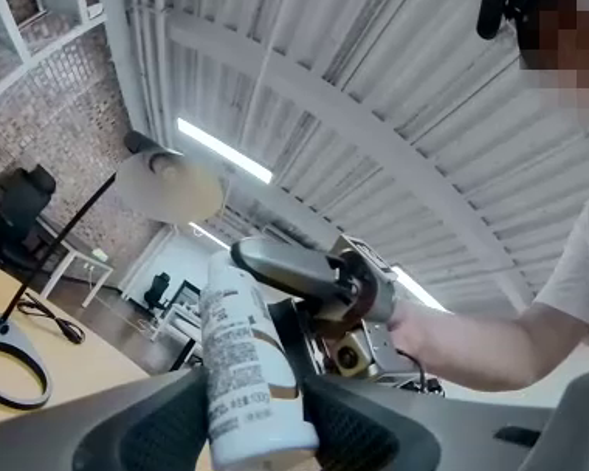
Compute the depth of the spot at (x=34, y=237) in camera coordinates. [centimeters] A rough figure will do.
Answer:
140 cm.
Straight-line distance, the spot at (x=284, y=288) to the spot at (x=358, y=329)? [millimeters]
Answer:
69 mm.
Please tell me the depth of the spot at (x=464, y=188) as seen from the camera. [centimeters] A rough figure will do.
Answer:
211 cm.
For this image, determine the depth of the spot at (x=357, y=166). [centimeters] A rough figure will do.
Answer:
251 cm.
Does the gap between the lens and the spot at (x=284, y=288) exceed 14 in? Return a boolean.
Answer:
False
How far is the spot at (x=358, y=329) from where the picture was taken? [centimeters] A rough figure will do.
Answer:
17 cm.
